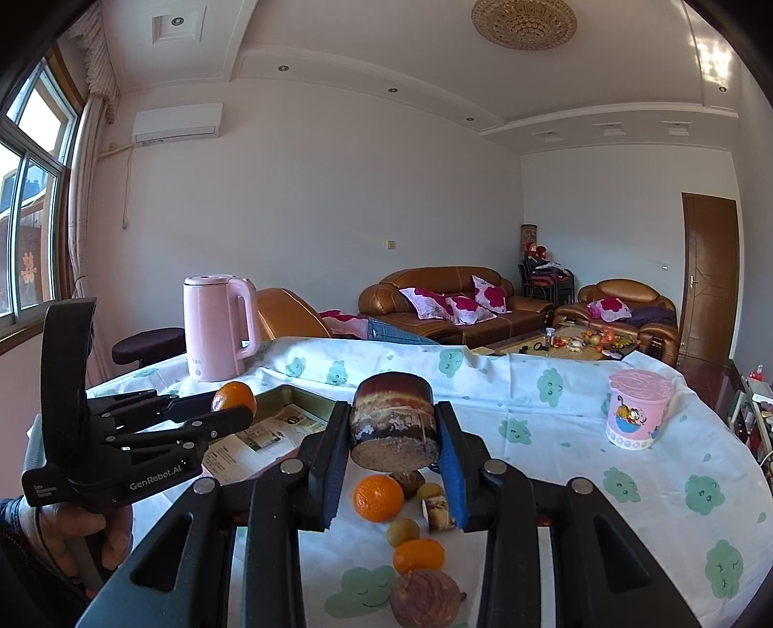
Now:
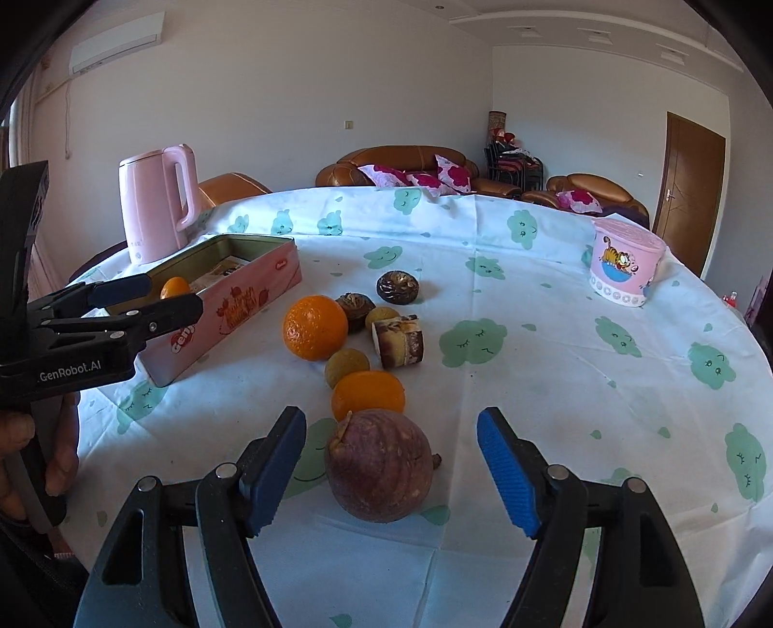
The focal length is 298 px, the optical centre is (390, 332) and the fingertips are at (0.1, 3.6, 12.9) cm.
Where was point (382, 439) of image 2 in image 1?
[431, 589]
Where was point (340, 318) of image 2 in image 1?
[398, 493]
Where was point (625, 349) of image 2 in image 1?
[626, 496]
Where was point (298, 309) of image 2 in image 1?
[366, 486]
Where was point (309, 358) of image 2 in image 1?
[373, 521]
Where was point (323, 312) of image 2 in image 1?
[386, 491]
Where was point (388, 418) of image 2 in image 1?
[435, 576]
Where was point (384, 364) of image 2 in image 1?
[430, 529]
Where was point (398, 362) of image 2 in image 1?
[441, 527]
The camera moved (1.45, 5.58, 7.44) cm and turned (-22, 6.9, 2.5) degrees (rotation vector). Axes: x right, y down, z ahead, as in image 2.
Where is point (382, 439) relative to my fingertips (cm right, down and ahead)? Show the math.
In image 1: (431, 589)
Lens distortion: too large to triangulate
Depth by eye: about 10.4 cm
Right of the camera: about -0.3 cm
Down from the camera: about 3.9 cm
From the fingertips = (right, down, depth) - fingertips = (-0.3, 3.9, 10.4) - (0.1, 3.6, 12.9) = (-0.4, 0.3, -2.5) cm
Is that point where the fingertips would close? maybe
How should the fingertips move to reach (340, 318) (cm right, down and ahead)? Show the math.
In image 1: (398, 493)
Lens distortion: too large to triangulate
Depth by eye: about 19.9 cm
Right of the camera = (x - centre x) * depth / focal length = (340 - 390) * 19.9 / 298 = -3.3 cm
Down from the camera = (y - centre y) * depth / focal length = (318 - 332) * 19.9 / 298 = -0.9 cm
From the fingertips = (right, down, depth) - fingertips = (-3.3, -0.9, 19.9) - (0.1, 3.6, 12.9) = (-3.4, -4.5, 7.0) cm
Is that point where the fingertips would close? no
